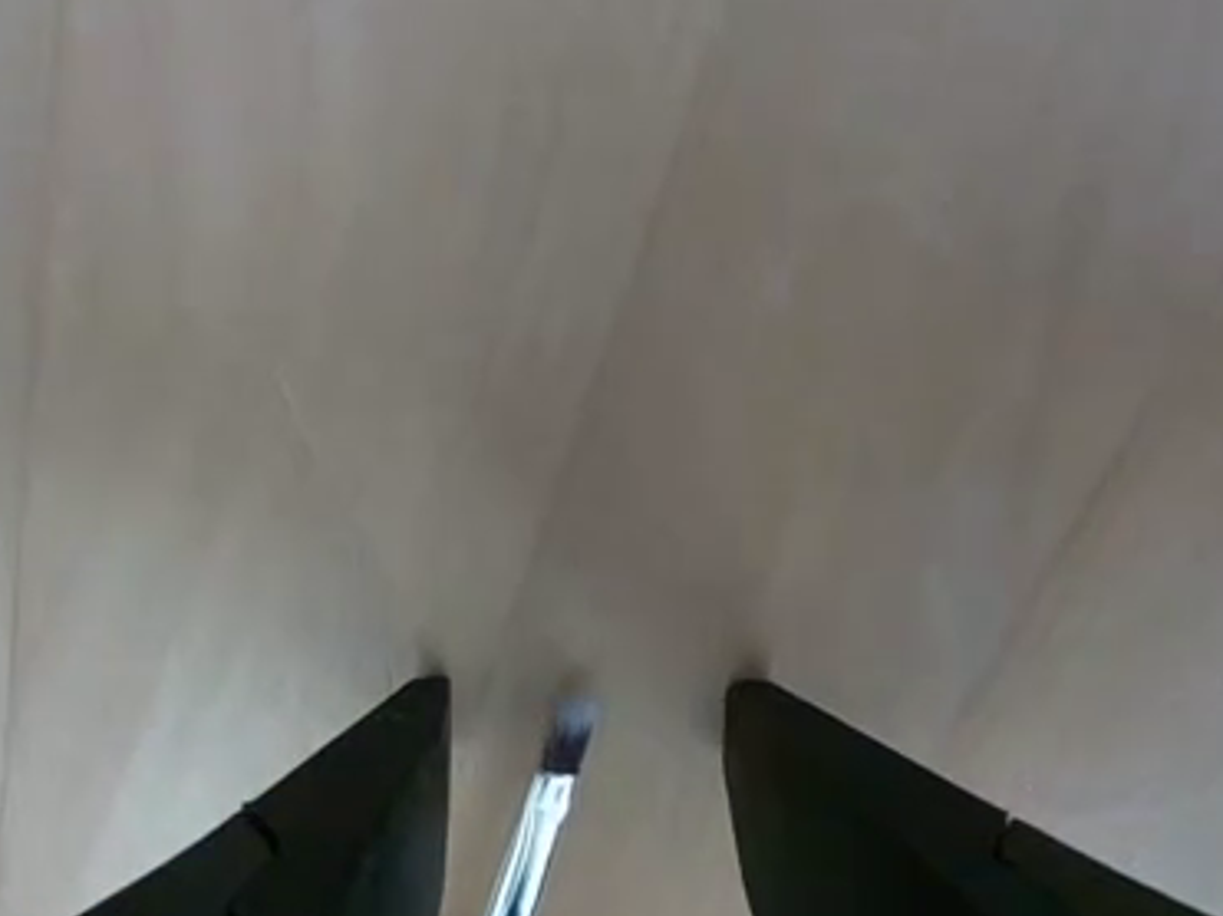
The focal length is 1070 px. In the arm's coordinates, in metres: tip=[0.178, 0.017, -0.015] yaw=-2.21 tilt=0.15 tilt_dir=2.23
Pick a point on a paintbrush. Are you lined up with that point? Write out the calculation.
Paintbrush: at (522, 868)
Going straight down, the gripper lands at: (586, 727)
Error right in the picture ≈ -0.006 m
Error up in the picture ≈ -0.018 m
Picture right, in the arm's axes = (cos(yaw), sin(yaw)) = (cos(-2.21), sin(-2.21)) = (-0.597, -0.803)
Picture up, in the arm's axes = (-sin(yaw), cos(yaw)) = (0.803, -0.597)
Move = error right × picture right + error up × picture up = -0.006 × (-0.597, -0.803) + (-0.018) × (0.803, -0.597) = (-0.011, 0.016) m
Goal = tip + move = (0.178, 0.017) + (-0.011, 0.016) = (0.167, 0.033) m
Length of the move = √((-0.011)² + 0.016²) = 0.019 m
Lined up (within 0.02 m)? 0.019 < 0.02, so yes
